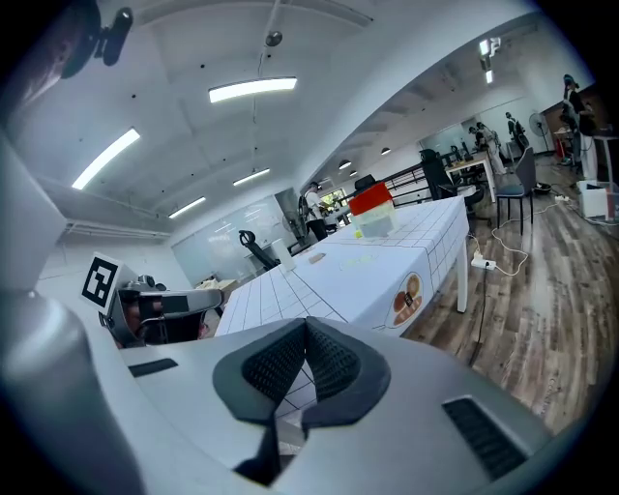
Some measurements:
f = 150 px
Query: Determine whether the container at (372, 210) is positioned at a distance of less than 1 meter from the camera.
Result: yes
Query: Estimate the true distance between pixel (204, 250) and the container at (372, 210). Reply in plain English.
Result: Roughly 5.35 meters in a straight line.
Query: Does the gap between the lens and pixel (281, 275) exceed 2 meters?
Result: no
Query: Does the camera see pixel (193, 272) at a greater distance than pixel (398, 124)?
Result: yes
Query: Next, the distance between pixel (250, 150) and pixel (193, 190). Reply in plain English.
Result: 2.30 meters
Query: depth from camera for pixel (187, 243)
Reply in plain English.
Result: The depth is 4.12 meters.
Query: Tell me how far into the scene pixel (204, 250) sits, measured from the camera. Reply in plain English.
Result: Depth: 4.35 meters.
